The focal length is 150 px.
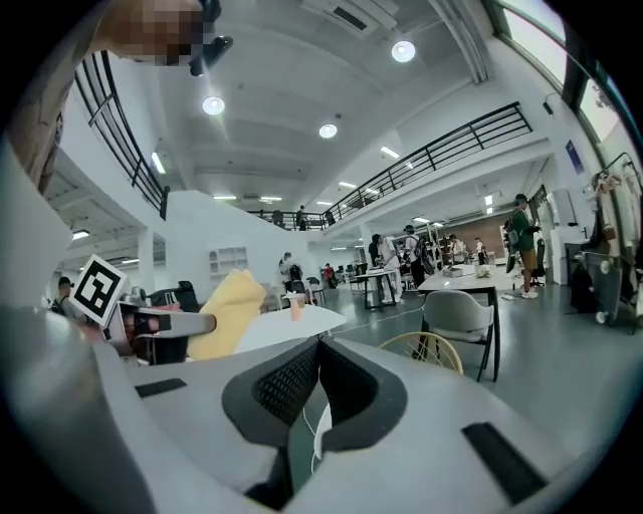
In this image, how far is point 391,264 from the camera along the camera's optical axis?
10.227 ft

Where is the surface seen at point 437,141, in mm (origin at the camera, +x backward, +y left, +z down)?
(-2515, -2758, -2850)

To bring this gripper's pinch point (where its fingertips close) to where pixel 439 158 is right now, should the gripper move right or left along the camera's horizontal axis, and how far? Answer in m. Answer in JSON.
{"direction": "right", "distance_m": 2.845}

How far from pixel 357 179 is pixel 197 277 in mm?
7371

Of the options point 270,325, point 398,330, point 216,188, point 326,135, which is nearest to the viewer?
point 270,325

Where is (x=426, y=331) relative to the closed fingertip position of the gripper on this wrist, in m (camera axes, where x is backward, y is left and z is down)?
(-0.872, -0.822, 0.511)

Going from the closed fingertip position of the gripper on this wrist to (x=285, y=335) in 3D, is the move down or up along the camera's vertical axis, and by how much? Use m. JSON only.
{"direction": "down", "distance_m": 0.295}

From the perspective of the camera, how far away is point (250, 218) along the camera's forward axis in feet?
11.713

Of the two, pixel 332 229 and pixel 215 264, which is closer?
pixel 215 264

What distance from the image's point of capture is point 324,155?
5.189 m

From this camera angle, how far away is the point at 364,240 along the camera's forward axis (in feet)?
15.560

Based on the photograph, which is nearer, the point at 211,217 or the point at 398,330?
the point at 398,330

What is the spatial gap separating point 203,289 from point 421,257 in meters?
4.880

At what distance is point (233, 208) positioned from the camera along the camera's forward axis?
3360 mm

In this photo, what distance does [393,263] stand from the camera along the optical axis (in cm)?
311.6

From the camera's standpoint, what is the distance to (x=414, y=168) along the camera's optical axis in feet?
10.378

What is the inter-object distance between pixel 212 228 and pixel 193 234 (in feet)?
1.521

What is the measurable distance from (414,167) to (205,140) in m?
6.395

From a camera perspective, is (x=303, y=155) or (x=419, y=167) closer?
(x=419, y=167)

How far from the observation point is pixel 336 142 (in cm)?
464.4

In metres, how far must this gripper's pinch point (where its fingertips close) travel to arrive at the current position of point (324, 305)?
3.886

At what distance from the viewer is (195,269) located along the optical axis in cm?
272.4

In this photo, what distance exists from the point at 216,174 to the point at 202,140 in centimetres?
167.8

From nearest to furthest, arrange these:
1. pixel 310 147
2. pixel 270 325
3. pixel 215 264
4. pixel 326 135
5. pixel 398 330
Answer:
pixel 270 325 < pixel 398 330 < pixel 215 264 < pixel 326 135 < pixel 310 147

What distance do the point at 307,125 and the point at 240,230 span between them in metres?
3.937

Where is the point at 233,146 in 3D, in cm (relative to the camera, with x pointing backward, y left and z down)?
(-400.0, 303.6, -390.5)

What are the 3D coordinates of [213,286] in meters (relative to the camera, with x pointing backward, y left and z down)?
(-2.871, 2.386, 0.588)
